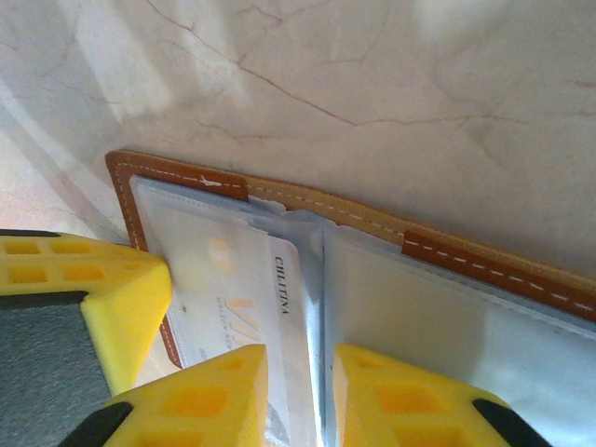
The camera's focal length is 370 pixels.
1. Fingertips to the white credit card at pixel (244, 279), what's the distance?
2.7 cm.
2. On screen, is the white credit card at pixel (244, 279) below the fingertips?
No.
